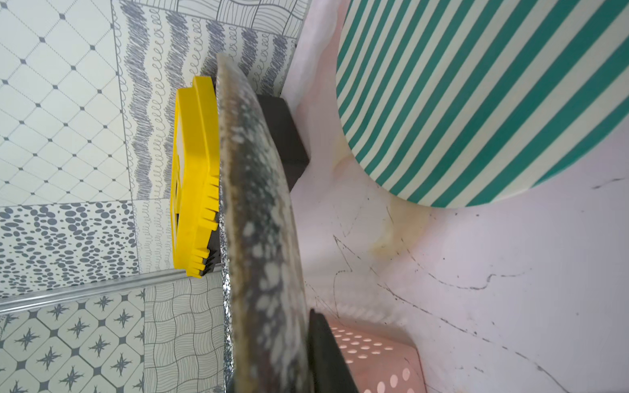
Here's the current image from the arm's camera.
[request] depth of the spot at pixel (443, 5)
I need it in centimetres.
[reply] Somewhere near 22.3 cm.
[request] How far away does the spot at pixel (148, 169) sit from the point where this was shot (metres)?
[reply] It's about 0.541 m away.
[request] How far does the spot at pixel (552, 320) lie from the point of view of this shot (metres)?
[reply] Depth: 0.187 m.
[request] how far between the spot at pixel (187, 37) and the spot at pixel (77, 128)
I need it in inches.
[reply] They're about 9.6 in apart.
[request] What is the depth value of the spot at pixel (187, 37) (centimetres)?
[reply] The spot at pixel (187, 37) sits about 38.0 cm away.
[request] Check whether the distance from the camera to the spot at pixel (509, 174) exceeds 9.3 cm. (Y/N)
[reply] Y
